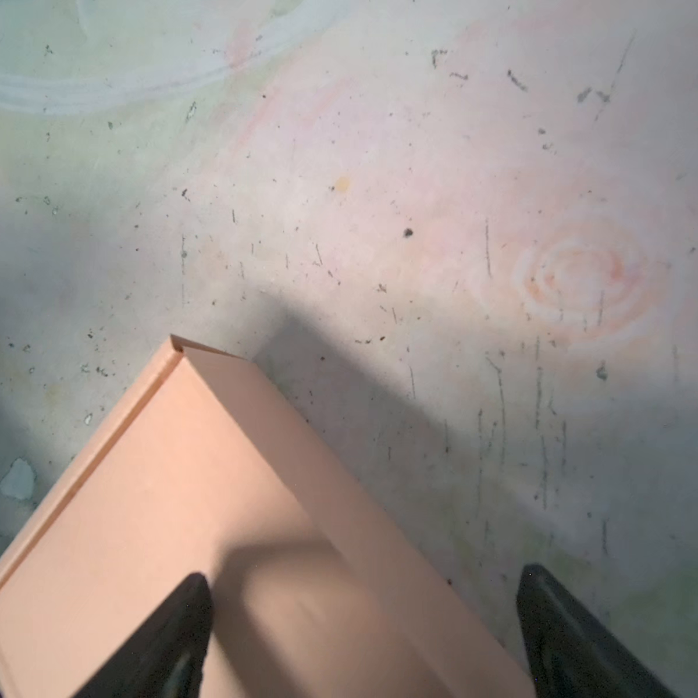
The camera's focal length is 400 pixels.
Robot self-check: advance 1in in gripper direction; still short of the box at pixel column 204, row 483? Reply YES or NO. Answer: NO
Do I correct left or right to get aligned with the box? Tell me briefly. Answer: Measured against the claw, the box lies left.
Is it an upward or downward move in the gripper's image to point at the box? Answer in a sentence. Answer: Judging by the wrist camera, the tool tip reaches alignment with the box by moving up.
